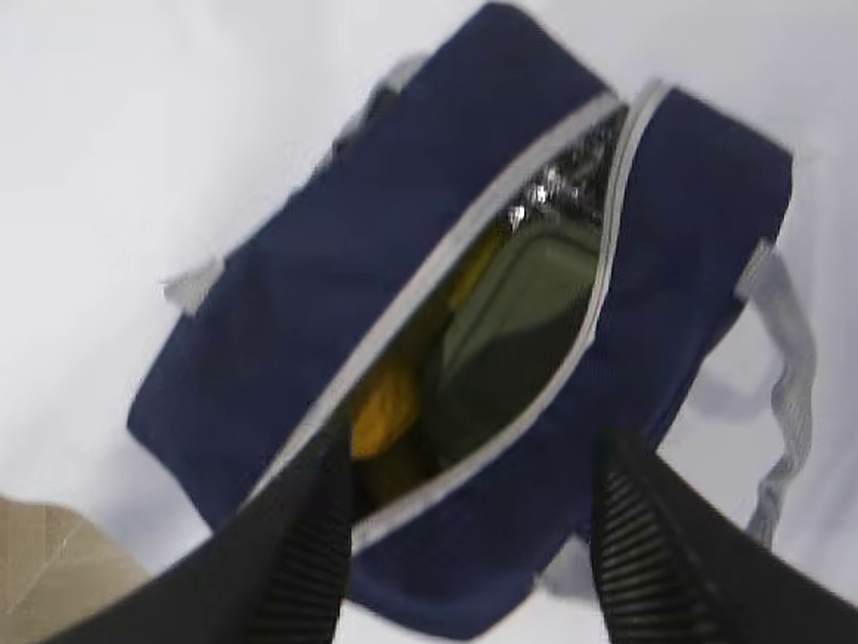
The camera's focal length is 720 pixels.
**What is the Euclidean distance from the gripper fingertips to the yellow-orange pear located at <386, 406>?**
about 8.8 inches

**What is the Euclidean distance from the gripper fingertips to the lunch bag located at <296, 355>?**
about 5.2 inches

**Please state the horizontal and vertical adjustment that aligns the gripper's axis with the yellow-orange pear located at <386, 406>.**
left by 1.4 inches and down by 4.0 inches

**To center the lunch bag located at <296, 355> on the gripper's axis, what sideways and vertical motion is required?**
left by 2.2 inches and down by 1.3 inches

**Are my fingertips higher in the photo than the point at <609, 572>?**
yes

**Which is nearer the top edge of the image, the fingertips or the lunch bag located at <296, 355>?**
the lunch bag located at <296, 355>

